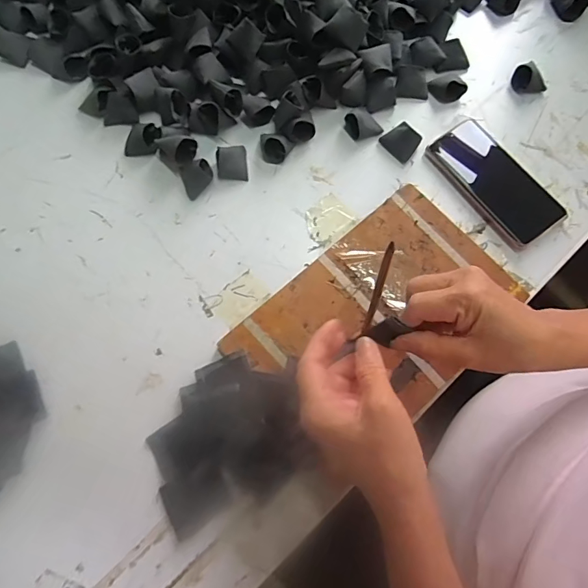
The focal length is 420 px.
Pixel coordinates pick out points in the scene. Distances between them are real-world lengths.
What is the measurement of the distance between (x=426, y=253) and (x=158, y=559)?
1.249 feet

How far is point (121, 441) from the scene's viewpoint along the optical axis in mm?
429

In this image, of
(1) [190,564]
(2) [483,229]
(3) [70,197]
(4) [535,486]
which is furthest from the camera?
(3) [70,197]

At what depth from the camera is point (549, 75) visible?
48.7cm

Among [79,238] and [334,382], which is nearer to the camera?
[334,382]

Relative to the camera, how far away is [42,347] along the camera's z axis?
451mm

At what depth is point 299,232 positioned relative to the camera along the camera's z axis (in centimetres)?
46.9

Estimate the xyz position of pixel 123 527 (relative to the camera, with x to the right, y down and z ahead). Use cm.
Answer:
(-14.9, 20.5, 41.2)

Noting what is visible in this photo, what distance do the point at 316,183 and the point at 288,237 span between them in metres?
0.07

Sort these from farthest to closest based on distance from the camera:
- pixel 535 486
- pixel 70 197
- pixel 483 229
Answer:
pixel 70 197
pixel 483 229
pixel 535 486

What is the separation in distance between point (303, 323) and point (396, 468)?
0.658ft

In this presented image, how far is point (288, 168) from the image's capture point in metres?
0.49

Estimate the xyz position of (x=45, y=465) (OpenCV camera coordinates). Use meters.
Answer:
(-0.226, 0.154, 0.425)

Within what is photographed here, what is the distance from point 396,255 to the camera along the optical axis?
0.44 metres

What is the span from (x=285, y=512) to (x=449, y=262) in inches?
11.40

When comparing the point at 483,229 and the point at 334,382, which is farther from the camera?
the point at 483,229

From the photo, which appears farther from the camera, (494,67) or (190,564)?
(494,67)

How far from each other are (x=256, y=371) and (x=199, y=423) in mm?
69

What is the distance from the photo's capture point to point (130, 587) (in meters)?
0.40

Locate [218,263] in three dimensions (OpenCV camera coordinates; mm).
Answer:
(-79, -37, 467)

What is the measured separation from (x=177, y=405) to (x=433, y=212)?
0.33 meters

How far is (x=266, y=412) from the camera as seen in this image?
1.314 feet

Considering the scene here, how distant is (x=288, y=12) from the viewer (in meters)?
0.48
